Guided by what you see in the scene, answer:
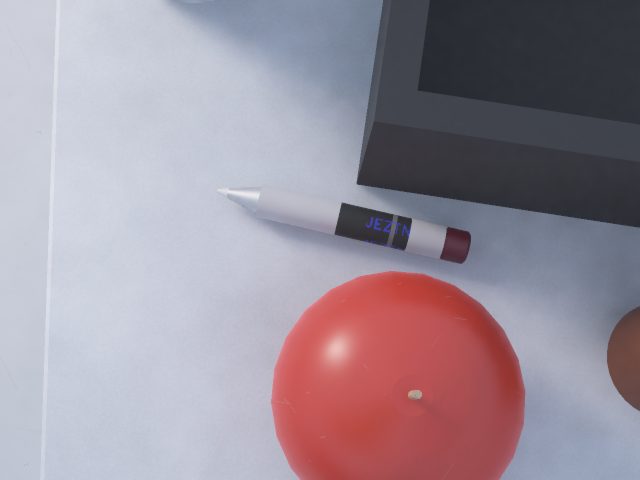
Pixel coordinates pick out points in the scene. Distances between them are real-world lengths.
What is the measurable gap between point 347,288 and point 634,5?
0.179 meters

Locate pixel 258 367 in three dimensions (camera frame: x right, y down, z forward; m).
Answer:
(-0.023, 0.047, 0.322)

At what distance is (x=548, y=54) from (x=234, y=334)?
165mm

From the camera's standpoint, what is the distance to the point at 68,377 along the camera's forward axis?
0.320 meters

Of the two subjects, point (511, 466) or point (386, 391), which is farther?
point (511, 466)

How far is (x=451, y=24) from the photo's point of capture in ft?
1.141

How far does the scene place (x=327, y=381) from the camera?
0.254m

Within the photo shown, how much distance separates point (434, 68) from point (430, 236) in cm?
7.0

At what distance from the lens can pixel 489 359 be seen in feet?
0.844

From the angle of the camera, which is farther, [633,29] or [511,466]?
[633,29]

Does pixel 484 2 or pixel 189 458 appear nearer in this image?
pixel 189 458

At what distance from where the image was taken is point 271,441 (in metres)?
0.317

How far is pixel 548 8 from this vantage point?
0.350 metres

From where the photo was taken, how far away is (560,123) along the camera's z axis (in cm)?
26.5

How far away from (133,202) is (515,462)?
172mm

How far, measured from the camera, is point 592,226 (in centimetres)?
33.7

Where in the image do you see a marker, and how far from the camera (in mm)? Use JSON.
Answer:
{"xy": [353, 222], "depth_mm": 321}

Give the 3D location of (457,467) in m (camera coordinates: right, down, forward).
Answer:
(0.039, 0.065, 0.250)
